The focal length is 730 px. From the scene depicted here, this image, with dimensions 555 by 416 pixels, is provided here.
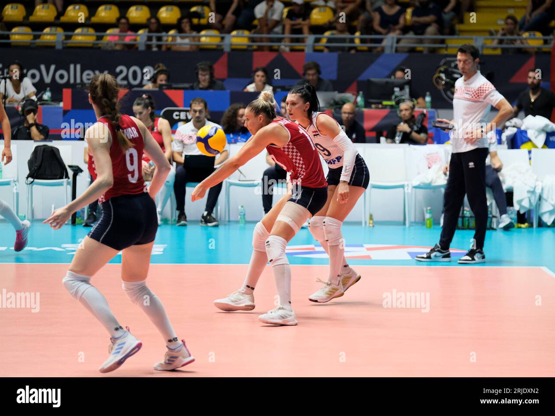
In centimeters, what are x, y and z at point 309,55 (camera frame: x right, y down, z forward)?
(59, -277, 1328)

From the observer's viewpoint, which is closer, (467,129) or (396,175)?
(467,129)

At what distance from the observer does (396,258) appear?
25.1ft

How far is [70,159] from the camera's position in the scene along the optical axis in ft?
35.3

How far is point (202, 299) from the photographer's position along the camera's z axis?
5.54 meters

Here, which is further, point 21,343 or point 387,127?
point 387,127

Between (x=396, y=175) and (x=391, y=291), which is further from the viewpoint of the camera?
(x=396, y=175)

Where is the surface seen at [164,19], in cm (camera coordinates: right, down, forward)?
(-250, -415, 1613)

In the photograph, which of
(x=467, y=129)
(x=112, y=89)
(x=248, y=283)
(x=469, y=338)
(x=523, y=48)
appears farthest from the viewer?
(x=523, y=48)

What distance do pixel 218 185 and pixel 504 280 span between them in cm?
504

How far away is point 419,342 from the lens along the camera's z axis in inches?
169

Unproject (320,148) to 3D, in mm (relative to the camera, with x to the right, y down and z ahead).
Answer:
(328, -457, 5621)

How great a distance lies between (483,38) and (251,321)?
10.1 m

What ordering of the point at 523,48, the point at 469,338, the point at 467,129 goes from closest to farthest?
the point at 469,338, the point at 467,129, the point at 523,48

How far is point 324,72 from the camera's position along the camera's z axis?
13265 millimetres

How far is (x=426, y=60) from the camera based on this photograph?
43.0ft

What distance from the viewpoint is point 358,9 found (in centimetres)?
1541

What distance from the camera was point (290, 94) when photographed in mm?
5250

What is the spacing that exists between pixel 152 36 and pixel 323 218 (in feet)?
33.7

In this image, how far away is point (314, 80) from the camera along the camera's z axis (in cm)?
1214

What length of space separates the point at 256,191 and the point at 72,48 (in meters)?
5.48

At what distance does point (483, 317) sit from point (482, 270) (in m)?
1.98

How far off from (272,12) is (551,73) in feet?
19.0
